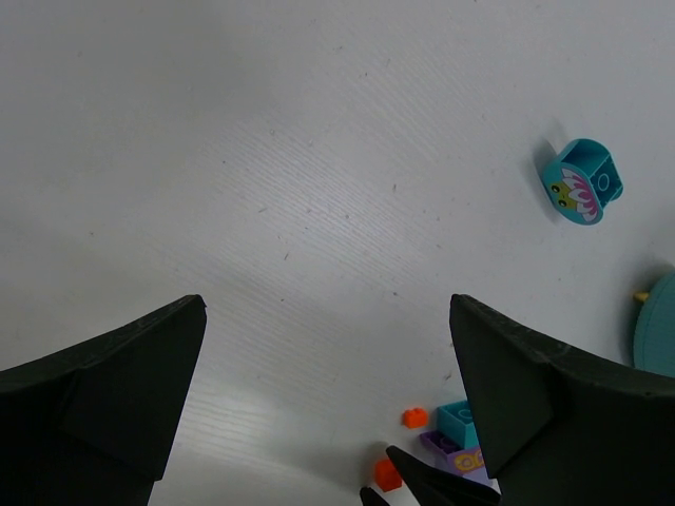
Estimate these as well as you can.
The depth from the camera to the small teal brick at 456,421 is 30.3 centimetres.
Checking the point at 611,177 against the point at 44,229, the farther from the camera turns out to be the point at 611,177.
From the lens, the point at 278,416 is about 26.2 centimetres away.
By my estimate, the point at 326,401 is 27.6 centimetres from the camera.
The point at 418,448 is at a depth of 31.7 centimetres.
